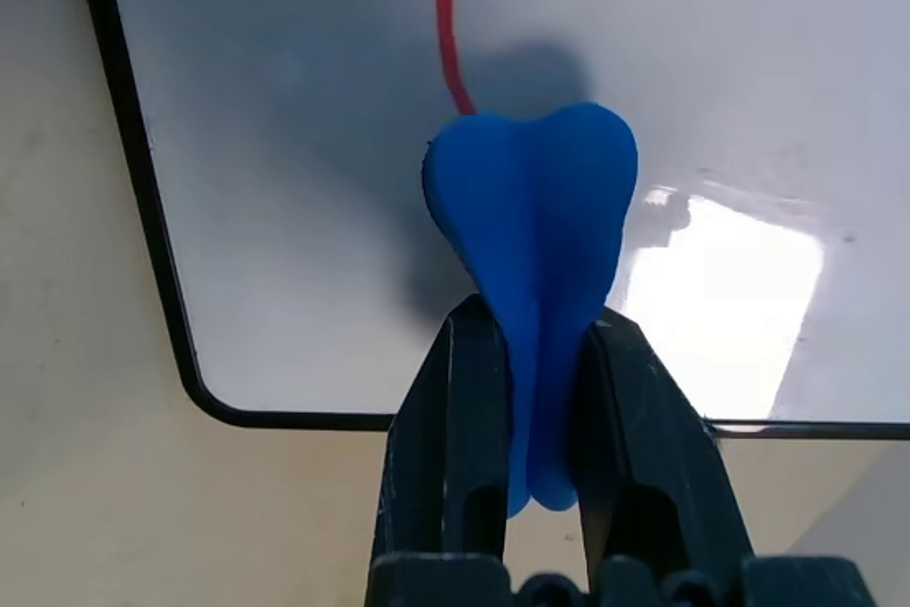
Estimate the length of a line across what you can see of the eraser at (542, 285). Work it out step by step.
True size ≈ 6.9 cm
Opposite edges: (525, 122), (566, 508)
Size in pixels = √((566 − 525)² + (508 − 122)²) = 388 px
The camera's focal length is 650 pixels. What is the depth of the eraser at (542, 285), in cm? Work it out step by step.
Depth = focal length × true size / size in pixels = 650 × 6.9 / 388 = 11.6 cm
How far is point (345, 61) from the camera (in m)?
0.121
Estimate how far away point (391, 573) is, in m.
0.061
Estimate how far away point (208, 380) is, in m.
0.150
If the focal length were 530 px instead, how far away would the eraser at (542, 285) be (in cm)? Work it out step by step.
Depth = focal length × true size / size in pixels = 530 × 6.9 / 388 = 9.4 cm
